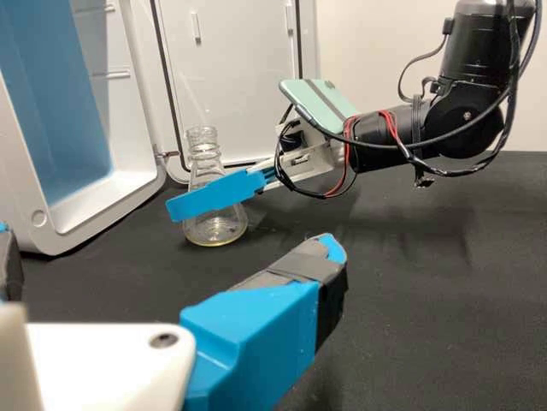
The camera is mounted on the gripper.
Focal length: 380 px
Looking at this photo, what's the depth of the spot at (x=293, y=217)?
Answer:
51.3cm
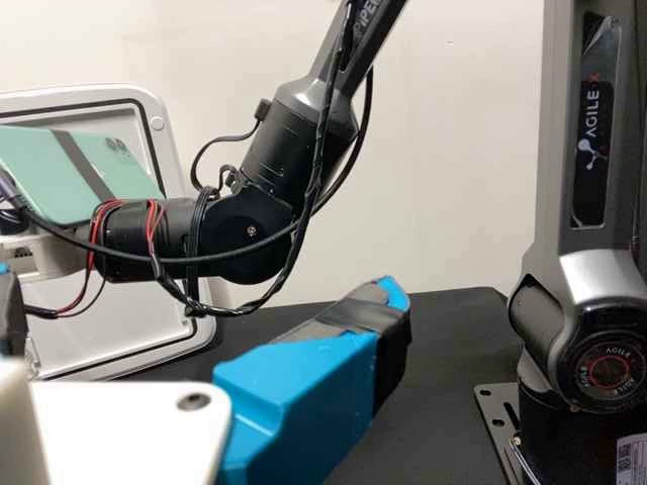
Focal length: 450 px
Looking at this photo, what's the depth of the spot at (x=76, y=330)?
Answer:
58.7cm
